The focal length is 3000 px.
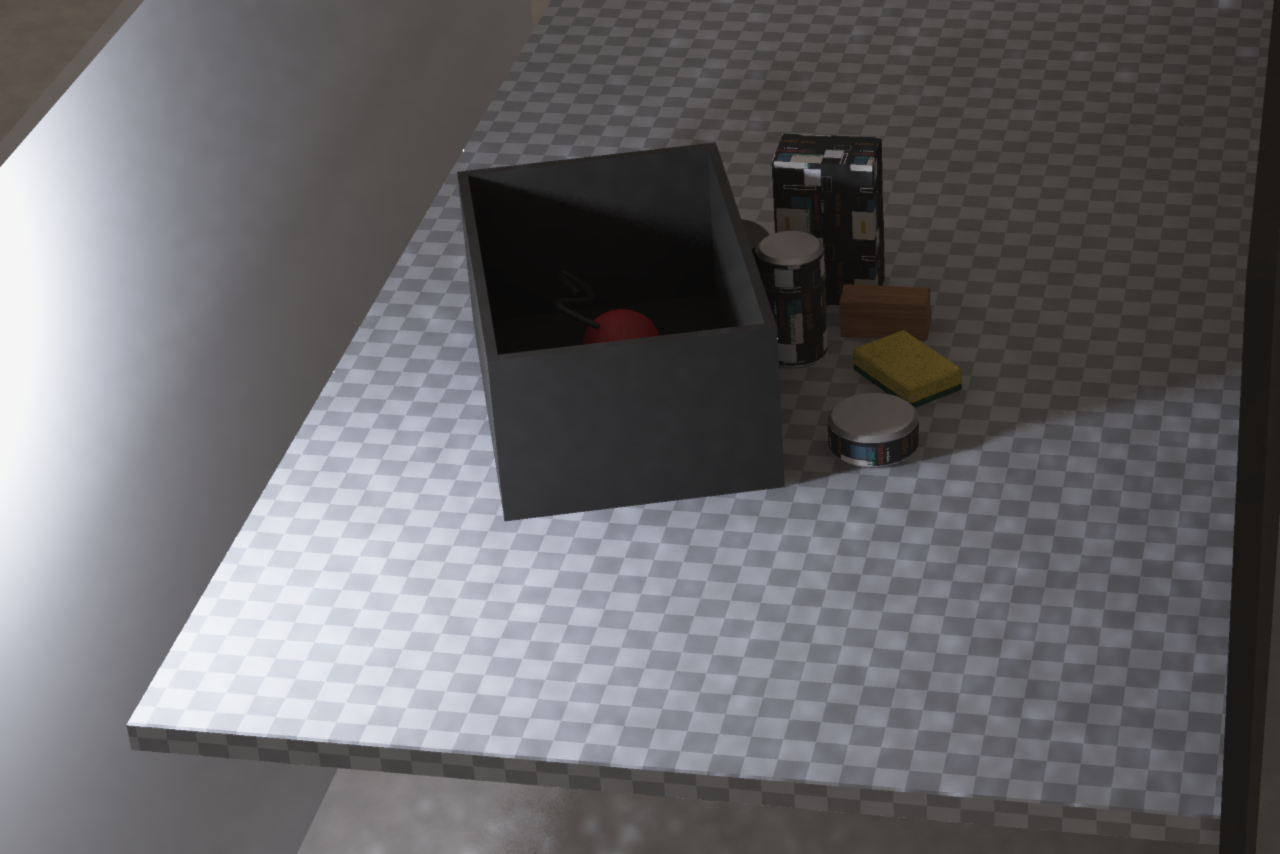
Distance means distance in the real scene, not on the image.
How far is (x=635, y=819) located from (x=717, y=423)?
33.49 inches

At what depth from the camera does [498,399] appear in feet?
8.783

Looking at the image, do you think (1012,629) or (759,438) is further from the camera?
(759,438)

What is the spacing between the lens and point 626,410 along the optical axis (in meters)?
2.699

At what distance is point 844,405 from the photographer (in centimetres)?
281.2

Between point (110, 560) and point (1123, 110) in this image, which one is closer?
point (110, 560)

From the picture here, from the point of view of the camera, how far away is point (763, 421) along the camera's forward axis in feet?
8.935

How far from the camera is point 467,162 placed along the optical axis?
11.073ft

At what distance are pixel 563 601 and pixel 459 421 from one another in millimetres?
330

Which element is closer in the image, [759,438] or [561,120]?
[759,438]

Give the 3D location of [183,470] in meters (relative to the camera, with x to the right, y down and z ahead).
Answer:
(-0.457, 0.044, 3.004)

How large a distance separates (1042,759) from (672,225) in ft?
2.742

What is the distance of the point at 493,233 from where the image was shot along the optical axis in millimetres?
3007

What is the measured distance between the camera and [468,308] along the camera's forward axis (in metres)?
3.089

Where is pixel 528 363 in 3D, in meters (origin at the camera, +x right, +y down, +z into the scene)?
(-0.099, -0.056, 2.662)

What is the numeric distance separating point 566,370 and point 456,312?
1.432 feet

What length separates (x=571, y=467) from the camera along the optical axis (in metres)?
2.724
